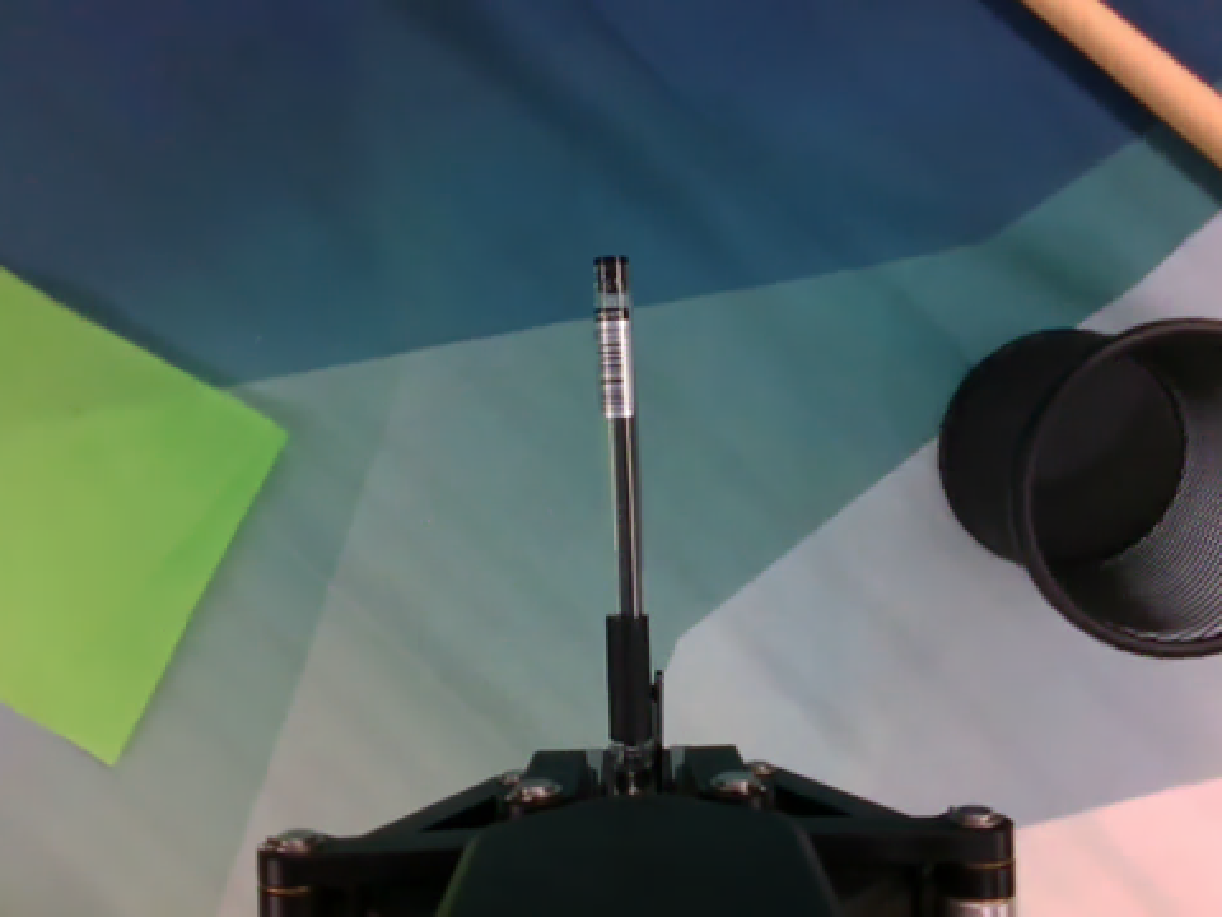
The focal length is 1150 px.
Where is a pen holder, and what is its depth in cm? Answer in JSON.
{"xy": [1151, 467], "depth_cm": 39.6}
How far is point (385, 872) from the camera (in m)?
0.13
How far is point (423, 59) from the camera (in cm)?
38.1
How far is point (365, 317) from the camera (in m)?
0.39
